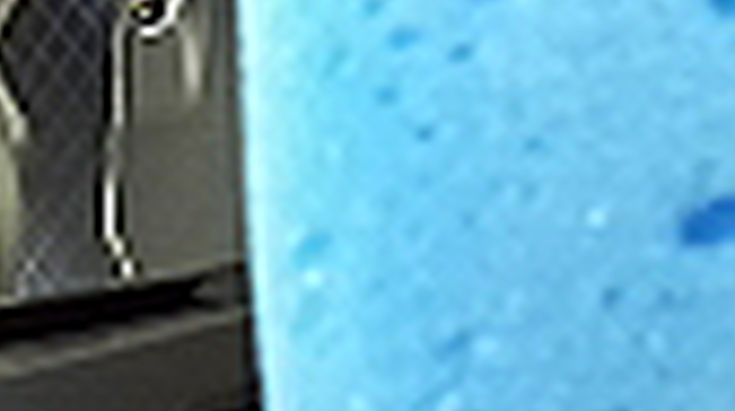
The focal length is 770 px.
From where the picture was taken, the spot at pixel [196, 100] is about sixty-two centimetres away.
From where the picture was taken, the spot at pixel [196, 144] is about sixty-one centimetres away.
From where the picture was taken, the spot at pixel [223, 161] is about fifty-nine centimetres away.
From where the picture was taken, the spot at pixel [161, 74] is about sixty-five centimetres away.
